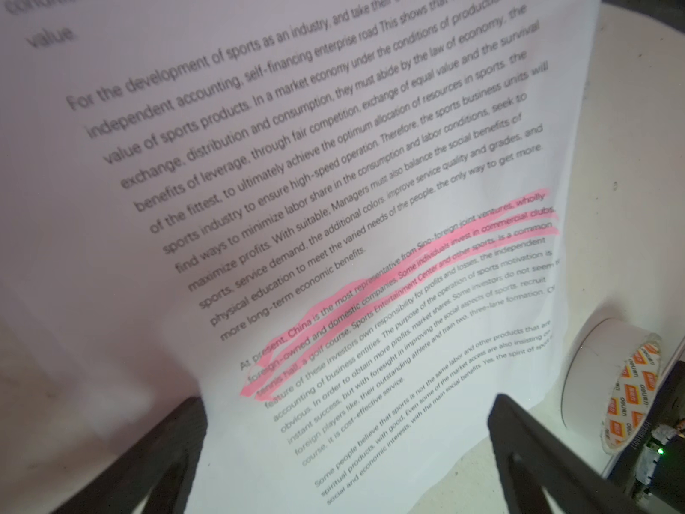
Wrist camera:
1. From this vantage point, how far off is the spot at (101, 363)?
Roughly 81 mm from the viewpoint.
2. Camera distance of the spot at (70, 310)?
It's roughly 76 mm from the lens.
3. does the spot at (244, 135) sit further than 150 mm away from the lens
Answer yes or no.
no
4. How far away from the viewer does the spot at (228, 69) sit?
80 mm.
5. Could you estimate how far the spot at (197, 186) is from the camera?
It's roughly 83 mm from the lens.
